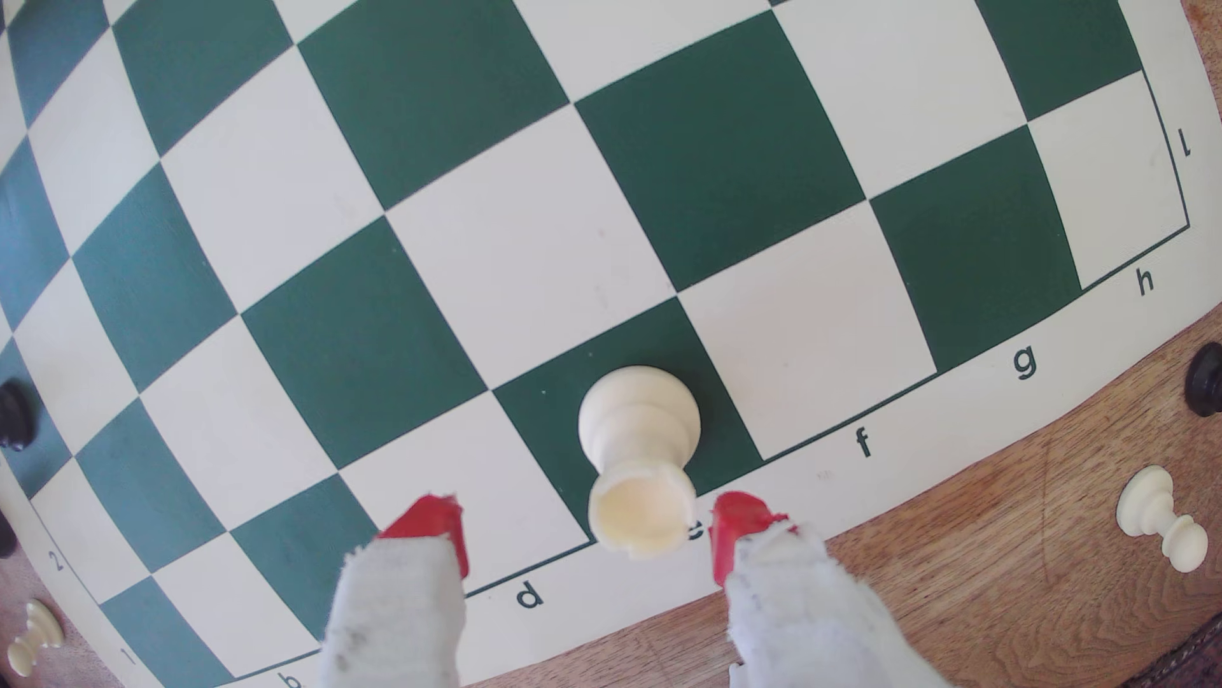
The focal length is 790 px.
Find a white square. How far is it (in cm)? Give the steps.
Location: (519, 232)
Edge pixels: (436, 302), (624, 198)
Apparent size = sqrt((624 - 436)**2 + (302 - 198)**2) = 215 px
Real size ~ 3.6 cm
Depth = focal length * real size / apparent size = 790 * 3.6 / 215 = 13.2 cm
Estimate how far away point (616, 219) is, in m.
0.125
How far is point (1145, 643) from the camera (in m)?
0.170
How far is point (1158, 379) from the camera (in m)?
0.140
